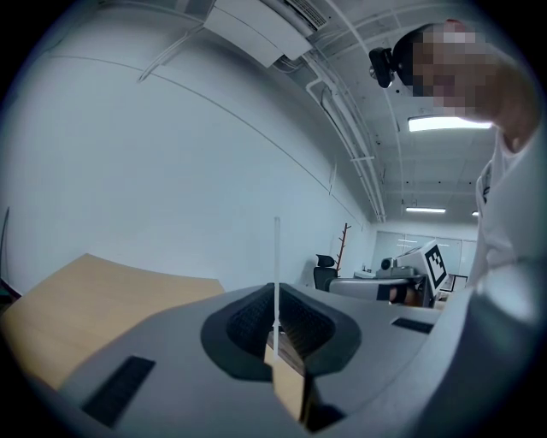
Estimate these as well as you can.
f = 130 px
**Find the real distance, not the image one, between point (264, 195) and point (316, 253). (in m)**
1.19 m

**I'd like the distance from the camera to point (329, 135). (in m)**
1.86 m

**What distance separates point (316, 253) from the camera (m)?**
1.79 m

